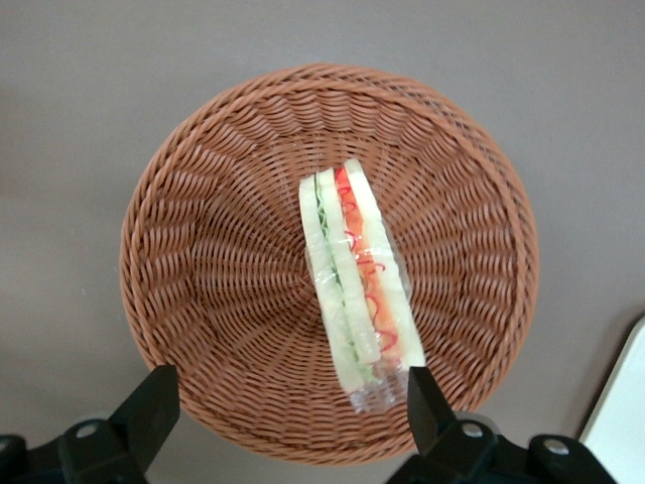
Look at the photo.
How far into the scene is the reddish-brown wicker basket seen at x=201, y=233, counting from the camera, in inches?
Roughly 12.2 in.
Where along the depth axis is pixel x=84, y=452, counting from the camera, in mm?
It's roughly 96 mm from the lens.
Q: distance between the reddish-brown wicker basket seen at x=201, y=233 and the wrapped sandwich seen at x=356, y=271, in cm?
It comes to 14.4 cm.
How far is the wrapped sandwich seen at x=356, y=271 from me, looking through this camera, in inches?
Its depth is about 9.0 in.
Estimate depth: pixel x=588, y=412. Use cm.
Around 35.5 cm.
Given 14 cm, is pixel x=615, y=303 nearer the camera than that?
no
